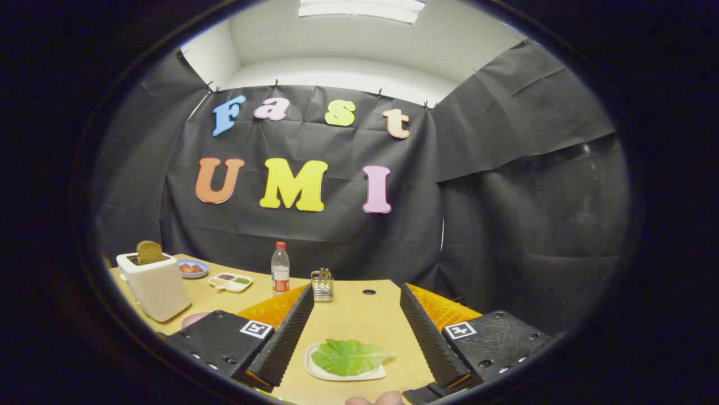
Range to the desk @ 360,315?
The depth is 45.2 cm.
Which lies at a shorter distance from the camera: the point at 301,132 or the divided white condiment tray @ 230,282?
The divided white condiment tray @ 230,282 is nearer the lens.
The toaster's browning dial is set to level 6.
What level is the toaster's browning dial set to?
Level 6
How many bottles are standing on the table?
One
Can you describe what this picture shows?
A fisheye view from between two black and orange gripper jaws shows a light wooden table with a toaster, a bottle, a small metal rack and some plated food, in front of black cloth with colorful letters on it.
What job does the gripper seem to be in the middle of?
Preparing food, perhaps a sandwich
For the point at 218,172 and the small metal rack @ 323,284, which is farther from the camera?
The more distant is the point at 218,172.
